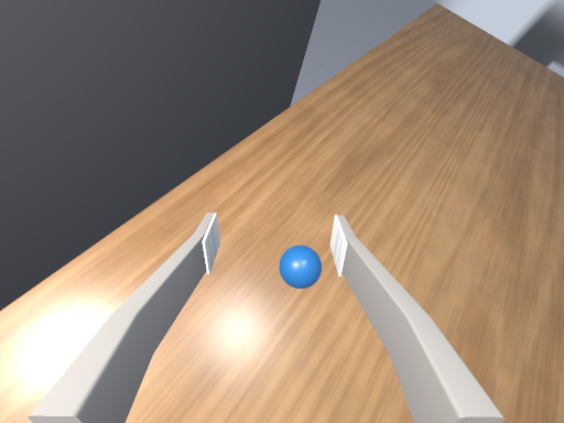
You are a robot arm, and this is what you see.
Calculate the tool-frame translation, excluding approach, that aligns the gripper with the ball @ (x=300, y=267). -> About 0.8 inches right and 2.2 inches down.
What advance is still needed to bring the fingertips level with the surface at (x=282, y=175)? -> It's 5.9 inches.
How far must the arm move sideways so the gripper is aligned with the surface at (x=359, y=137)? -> 4.7 inches right or so.
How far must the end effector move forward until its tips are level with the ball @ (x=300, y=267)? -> Approx. 1.0 inches.
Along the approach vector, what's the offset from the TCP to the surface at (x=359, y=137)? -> Roughly 9.3 inches ahead of the tips.
